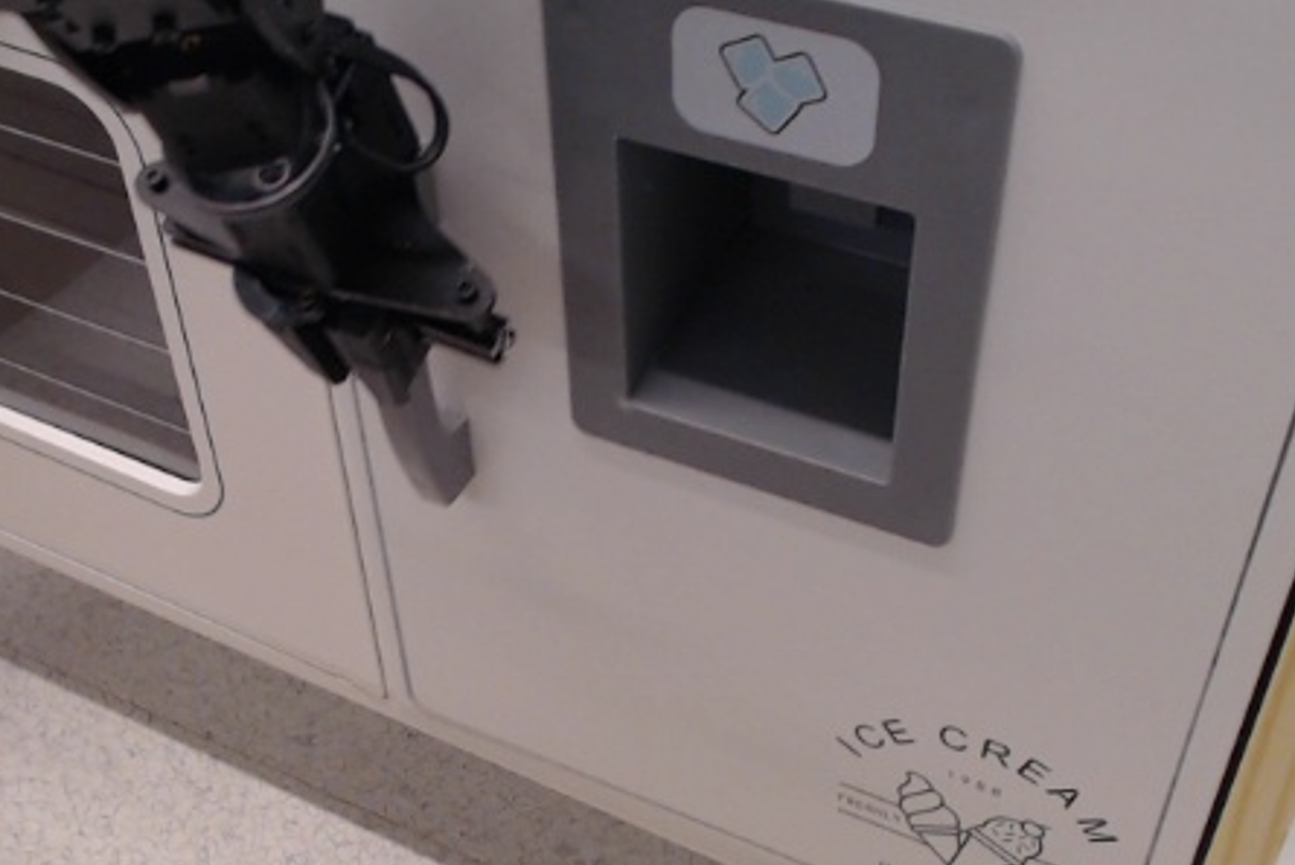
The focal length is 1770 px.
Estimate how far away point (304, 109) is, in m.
0.375
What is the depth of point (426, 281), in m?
0.424
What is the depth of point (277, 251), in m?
0.417
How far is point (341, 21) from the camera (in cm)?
38.3
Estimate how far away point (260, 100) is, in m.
0.359
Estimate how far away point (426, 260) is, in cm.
42.7
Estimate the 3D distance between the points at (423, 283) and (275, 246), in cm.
3.6
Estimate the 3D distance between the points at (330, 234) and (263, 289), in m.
0.051
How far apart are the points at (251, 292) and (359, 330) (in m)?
0.046
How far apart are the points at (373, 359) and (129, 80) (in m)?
0.101
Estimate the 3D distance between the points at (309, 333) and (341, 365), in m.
0.024
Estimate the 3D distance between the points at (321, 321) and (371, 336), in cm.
3.2
